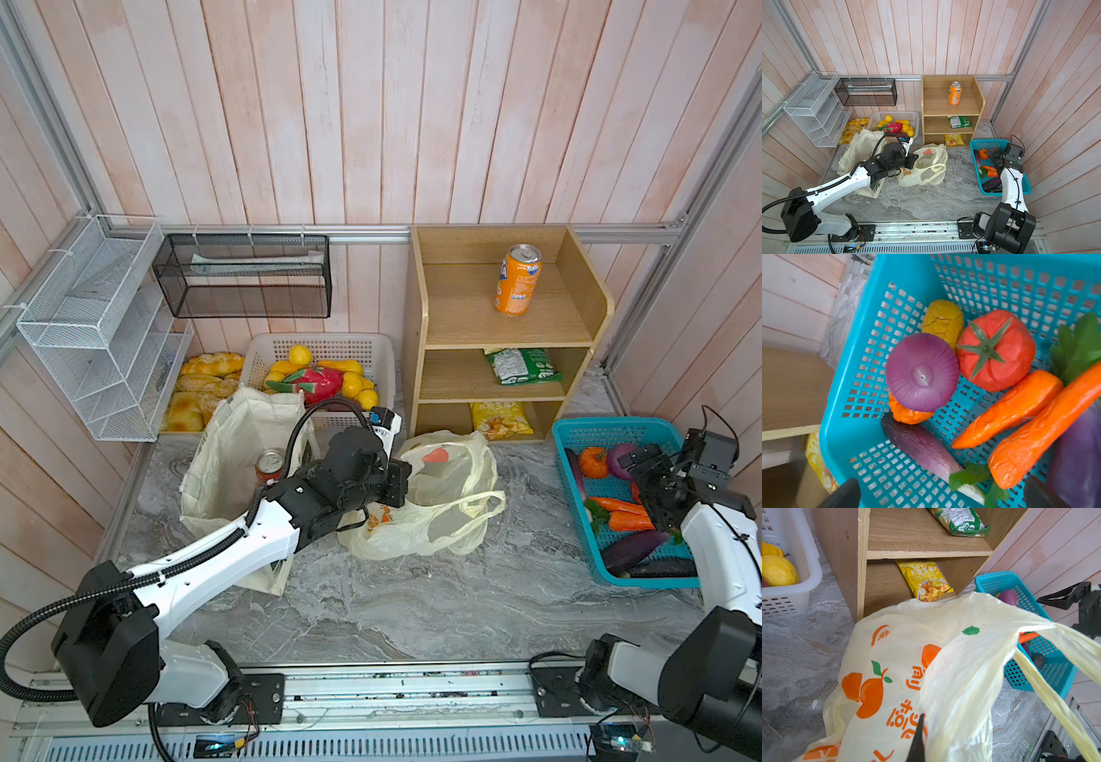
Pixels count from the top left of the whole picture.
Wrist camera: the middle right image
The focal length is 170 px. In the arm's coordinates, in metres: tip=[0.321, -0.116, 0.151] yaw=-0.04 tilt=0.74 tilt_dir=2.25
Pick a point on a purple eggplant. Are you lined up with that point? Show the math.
Purple eggplant: pixel (1078, 450)
Where the gripper would land if it went straight down: (995, 438)
Offset right in the picture ≈ 0.077 m
Offset up in the picture ≈ 0.004 m
Picture right, in the arm's axes = (cos(yaw), sin(yaw)) = (cos(-0.04), sin(-0.04)) = (0.999, -0.040)
Picture up, in the arm's axes = (-sin(yaw), cos(yaw)) = (0.040, 0.999)
Move = offset right × picture right + offset up × picture up = 0.077 × (0.999, -0.040) + 0.004 × (0.040, 0.999) = (0.077, 0.001) m
Goal = tip + move = (0.321, -0.116) + (0.077, 0.001) = (0.398, -0.115) m
Length of the move = √(0.077² + 0.001²) = 0.077 m
Lined up (within 0.02 m)? 0.077 ≥ 0.02, so no
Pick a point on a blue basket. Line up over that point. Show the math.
Blue basket: pixel (845, 423)
Where the gripper would land if it went straight down: (995, 438)
Offset right in the picture ≈ -0.172 m
Offset up in the picture ≈ 0.015 m
Picture right, in the arm's axes = (cos(yaw), sin(yaw)) = (cos(-0.04), sin(-0.04)) = (0.999, -0.040)
Picture up, in the arm's axes = (-sin(yaw), cos(yaw)) = (0.040, 0.999)
Move = offset right × picture right + offset up × picture up = -0.172 × (0.999, -0.040) + 0.015 × (0.040, 0.999) = (-0.171, 0.022) m
Goal = tip + move = (0.321, -0.116) + (-0.171, 0.022) = (0.150, -0.094) m
Length of the move = √((-0.171)² + 0.022²) = 0.172 m
Lined up to begin with (within 0.02 m)? 0.172 ≥ 0.02, so no
